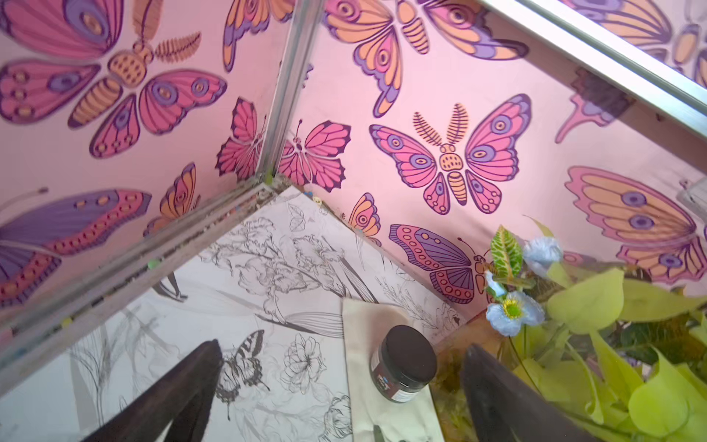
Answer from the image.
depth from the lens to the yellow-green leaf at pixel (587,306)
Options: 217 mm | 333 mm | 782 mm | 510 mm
217 mm
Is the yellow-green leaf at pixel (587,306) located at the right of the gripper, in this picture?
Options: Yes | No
Yes
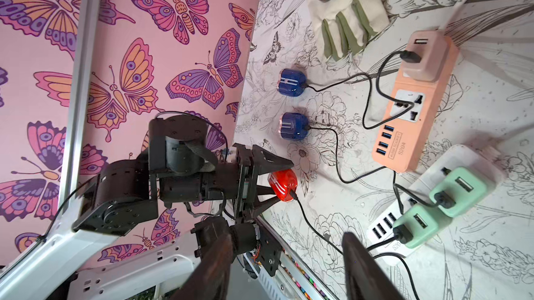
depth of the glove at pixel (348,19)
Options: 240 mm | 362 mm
362 mm
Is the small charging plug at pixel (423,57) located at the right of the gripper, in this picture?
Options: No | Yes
Yes
